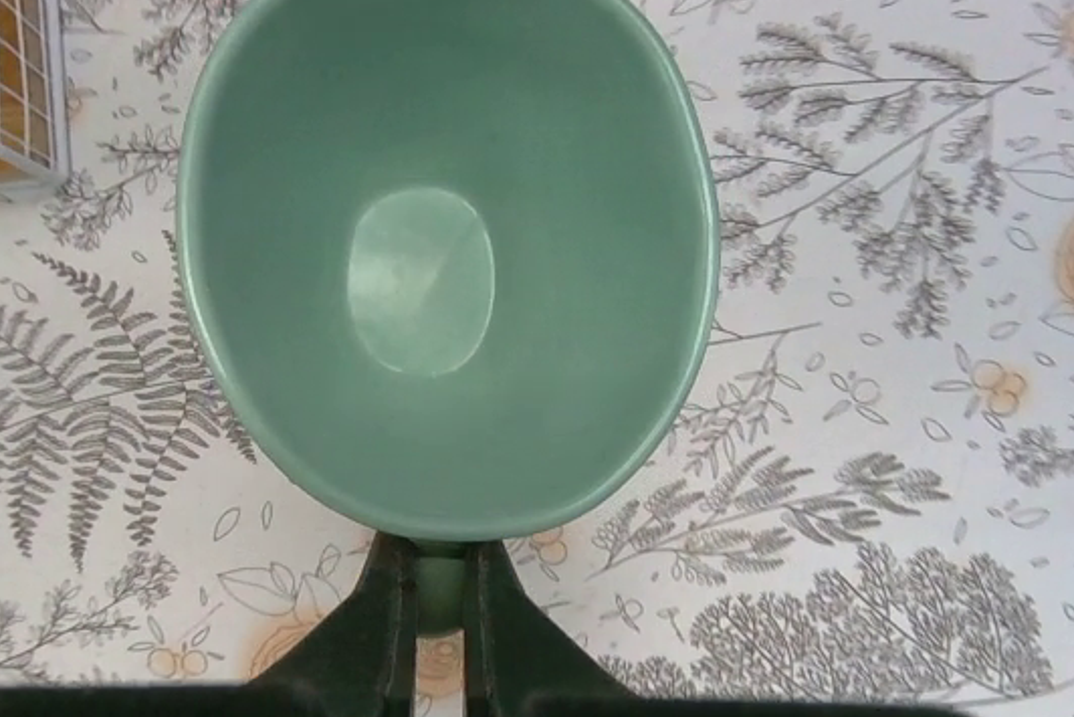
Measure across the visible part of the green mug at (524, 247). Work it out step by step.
True size ≈ 8.2 cm
Edge pixels: (180, 247), (717, 247)
Size in pixels = 717 - 180 = 537 px
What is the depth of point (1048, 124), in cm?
23.6
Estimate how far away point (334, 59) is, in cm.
12.6
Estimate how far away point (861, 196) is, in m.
0.239
